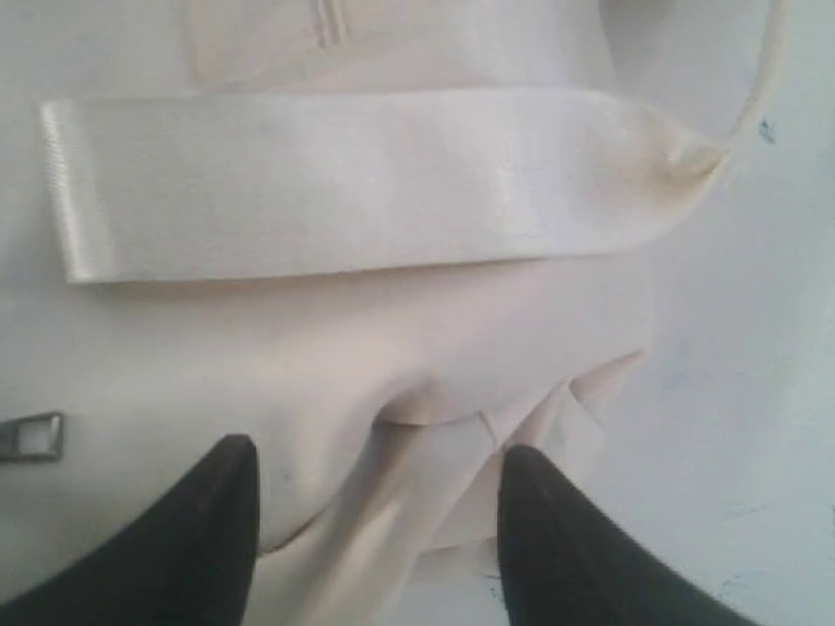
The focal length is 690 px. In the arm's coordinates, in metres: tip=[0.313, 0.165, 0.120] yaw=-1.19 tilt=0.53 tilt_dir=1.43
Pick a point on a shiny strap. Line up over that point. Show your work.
Shiny strap: at (355, 184)
Spot straight below the gripper: (441, 448)
Error right in the picture ≈ -0.016 m
Error up in the picture ≈ 0.055 m
Picture right, in the arm's axes = (cos(yaw), sin(yaw)) = (cos(-1.19), sin(-1.19)) = (0.372, -0.928)
Picture up, in the arm's axes = (-sin(yaw), cos(yaw)) = (0.928, 0.372)
Move = error right × picture right + error up × picture up = -0.016 × (0.372, -0.928) + 0.055 × (0.928, 0.372) = (0.045, 0.035) m
Target = tip + move = (0.313, 0.165) + (0.045, 0.035) = (0.358, 0.200) m
Length of the move = √(0.045² + 0.035²) = 0.057 m
Lined up already (within 0.02 m)? 0.057 ≥ 0.02, so no
